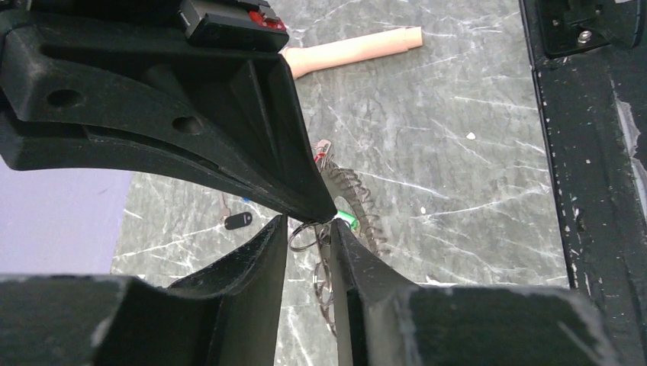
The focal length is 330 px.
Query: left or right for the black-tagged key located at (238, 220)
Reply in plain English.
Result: Pretty sure it's left.
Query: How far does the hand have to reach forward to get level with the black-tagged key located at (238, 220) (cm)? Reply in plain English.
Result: 19.6 cm.
